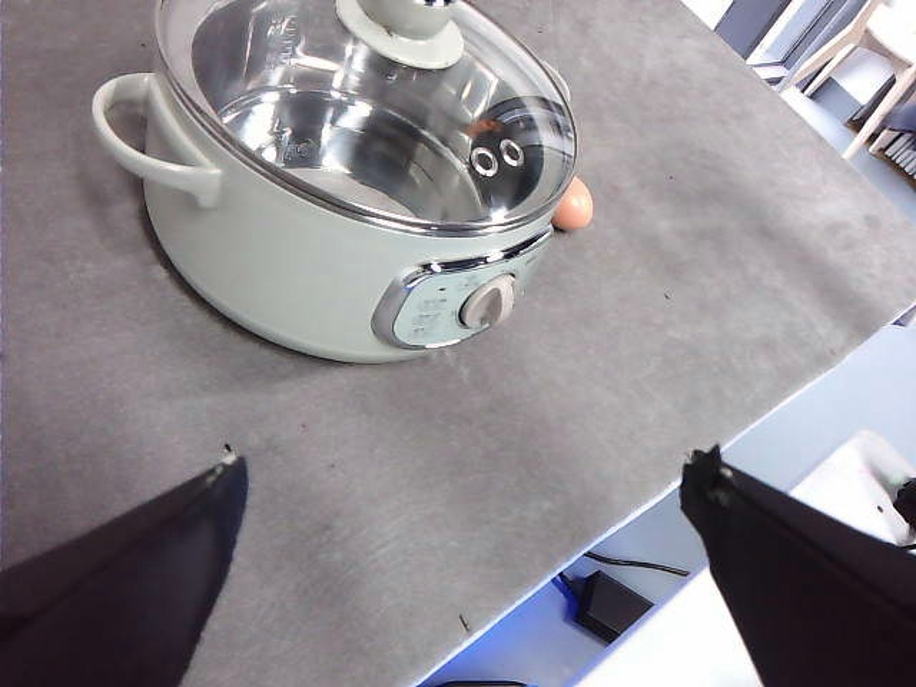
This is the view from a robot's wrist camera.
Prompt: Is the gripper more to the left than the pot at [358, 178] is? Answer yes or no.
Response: no

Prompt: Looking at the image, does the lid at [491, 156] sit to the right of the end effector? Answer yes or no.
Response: yes

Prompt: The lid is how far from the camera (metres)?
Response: 0.448

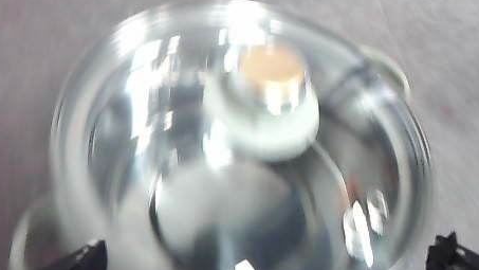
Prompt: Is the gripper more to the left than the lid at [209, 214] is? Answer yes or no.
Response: no

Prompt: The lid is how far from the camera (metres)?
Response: 0.398

